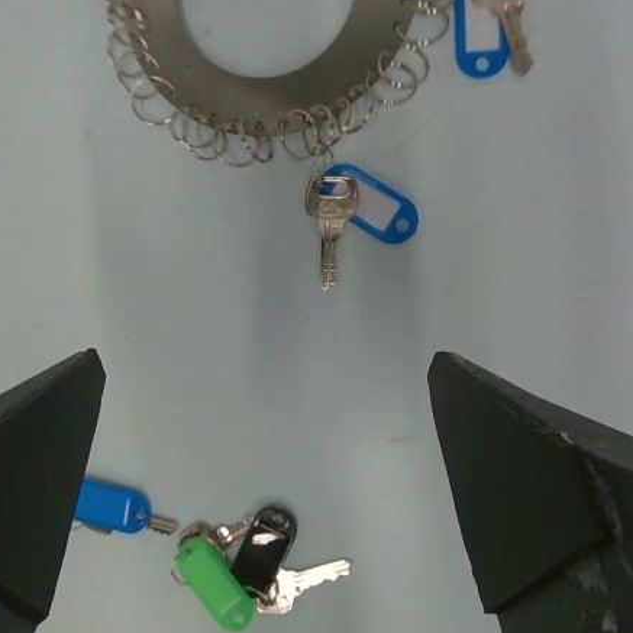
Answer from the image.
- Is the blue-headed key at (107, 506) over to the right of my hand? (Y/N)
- N
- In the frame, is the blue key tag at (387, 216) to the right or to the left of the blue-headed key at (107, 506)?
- right
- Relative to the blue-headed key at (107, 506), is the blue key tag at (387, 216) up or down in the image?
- up
